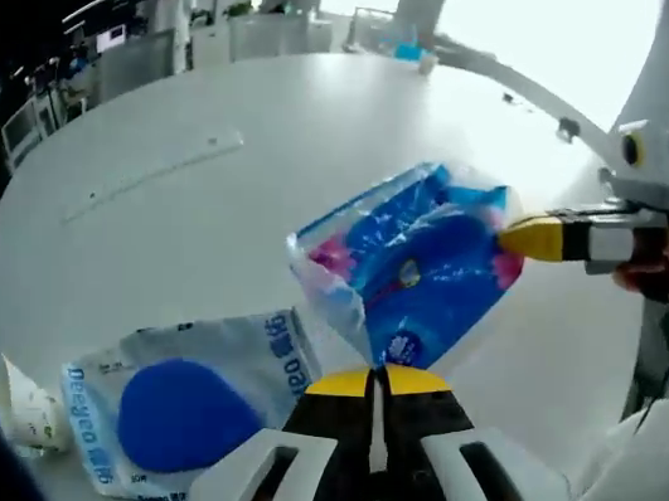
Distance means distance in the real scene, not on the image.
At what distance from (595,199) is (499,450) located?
715 millimetres

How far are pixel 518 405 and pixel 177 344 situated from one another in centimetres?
25.9

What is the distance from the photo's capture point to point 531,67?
1.206 metres

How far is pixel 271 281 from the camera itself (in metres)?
0.207

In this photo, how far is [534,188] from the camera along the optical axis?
14.17 inches

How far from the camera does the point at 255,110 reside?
1.315 ft

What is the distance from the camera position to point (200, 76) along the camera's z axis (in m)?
0.555

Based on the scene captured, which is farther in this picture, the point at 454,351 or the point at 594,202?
the point at 594,202

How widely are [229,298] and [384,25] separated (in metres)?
1.803

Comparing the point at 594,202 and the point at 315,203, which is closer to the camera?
the point at 315,203

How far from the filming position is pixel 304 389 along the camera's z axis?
0.147m

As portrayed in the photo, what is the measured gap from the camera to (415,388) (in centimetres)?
8.5

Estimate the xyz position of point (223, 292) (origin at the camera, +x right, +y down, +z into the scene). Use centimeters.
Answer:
(-8.8, 3.2, 19.6)

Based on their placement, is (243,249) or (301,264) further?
(243,249)

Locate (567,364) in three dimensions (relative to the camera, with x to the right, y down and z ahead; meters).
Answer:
(0.223, 0.114, 0.169)

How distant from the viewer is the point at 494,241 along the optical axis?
13.9cm

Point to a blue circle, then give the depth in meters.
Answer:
(180, 403), 0.129 meters

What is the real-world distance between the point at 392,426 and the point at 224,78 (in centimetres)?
73.2
